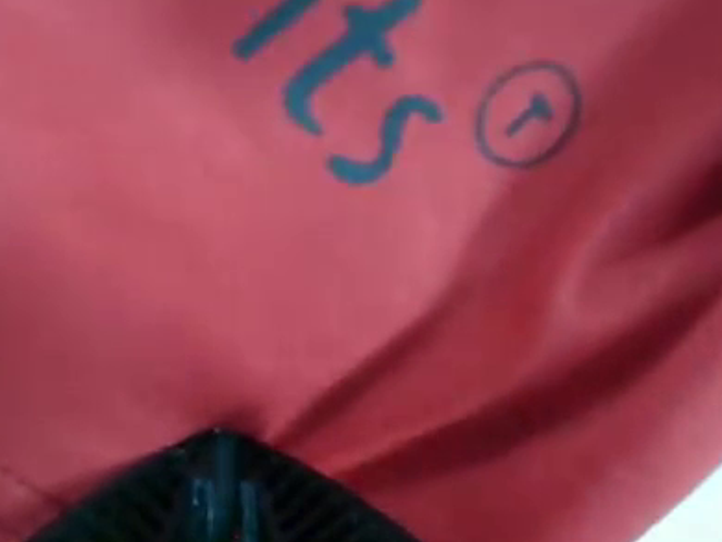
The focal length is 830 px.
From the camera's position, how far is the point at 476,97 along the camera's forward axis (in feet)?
0.392

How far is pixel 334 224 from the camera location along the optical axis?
0.399ft

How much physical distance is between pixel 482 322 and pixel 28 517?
0.076m

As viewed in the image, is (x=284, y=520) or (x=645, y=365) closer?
(x=284, y=520)

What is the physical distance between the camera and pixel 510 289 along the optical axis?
132mm

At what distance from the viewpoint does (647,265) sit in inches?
5.26

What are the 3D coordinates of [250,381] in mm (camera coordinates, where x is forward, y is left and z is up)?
(127, 17, -17)

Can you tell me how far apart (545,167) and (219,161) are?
0.047 metres

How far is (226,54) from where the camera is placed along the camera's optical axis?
0.355 ft

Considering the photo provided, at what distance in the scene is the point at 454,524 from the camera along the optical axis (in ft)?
0.463

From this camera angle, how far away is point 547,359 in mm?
136

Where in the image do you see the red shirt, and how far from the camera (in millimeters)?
[237, 167], 115 millimeters

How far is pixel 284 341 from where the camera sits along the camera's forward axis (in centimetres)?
12.6

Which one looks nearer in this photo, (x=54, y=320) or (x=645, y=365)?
(x=54, y=320)

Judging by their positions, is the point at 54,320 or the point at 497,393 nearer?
the point at 54,320

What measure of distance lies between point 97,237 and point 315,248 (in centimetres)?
3.1

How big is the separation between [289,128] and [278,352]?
0.034m

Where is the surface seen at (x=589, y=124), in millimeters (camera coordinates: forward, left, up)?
(124, -32, 20)
